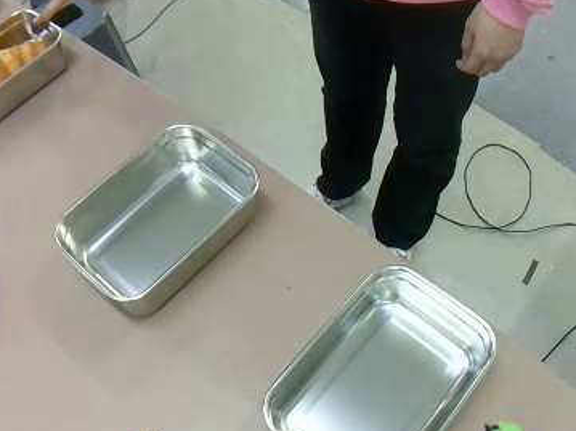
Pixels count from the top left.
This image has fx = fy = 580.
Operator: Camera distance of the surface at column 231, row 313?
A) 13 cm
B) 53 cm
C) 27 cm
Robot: B
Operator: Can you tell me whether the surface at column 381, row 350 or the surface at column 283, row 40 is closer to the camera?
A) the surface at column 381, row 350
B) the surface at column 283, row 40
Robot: A
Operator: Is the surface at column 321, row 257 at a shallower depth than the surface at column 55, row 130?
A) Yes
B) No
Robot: A
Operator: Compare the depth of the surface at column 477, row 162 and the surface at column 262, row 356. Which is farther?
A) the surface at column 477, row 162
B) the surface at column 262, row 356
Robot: A
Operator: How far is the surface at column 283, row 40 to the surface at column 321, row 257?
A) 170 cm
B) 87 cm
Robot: A
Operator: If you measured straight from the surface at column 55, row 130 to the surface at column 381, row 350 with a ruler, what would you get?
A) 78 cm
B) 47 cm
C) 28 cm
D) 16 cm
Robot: B
